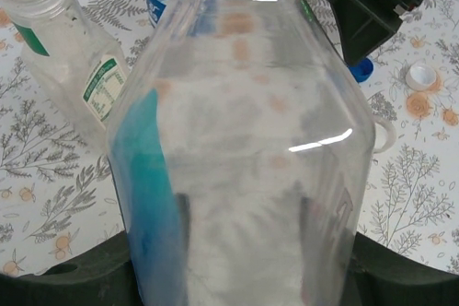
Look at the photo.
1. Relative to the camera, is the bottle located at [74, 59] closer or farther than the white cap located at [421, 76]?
closer
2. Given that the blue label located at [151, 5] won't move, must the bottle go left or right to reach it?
right
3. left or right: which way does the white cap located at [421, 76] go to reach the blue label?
left
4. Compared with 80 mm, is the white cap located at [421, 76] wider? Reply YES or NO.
NO
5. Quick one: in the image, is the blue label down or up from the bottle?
up
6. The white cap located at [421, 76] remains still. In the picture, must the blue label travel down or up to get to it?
down
